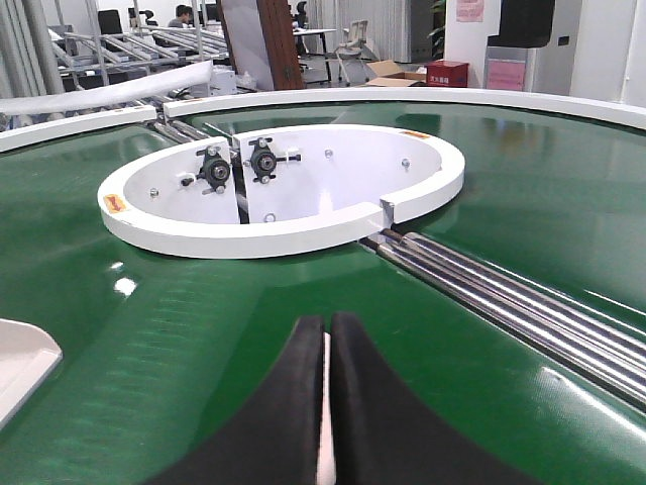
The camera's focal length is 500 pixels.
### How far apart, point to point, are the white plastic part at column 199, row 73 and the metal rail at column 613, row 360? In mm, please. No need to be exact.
That's roughly 1781 millimetres.

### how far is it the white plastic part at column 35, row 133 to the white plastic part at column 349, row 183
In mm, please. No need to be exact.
Just about 831 millimetres.

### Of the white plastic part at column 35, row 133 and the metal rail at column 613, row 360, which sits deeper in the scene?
That would be the white plastic part.

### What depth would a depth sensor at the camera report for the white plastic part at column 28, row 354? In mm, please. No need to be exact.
About 494 millimetres.

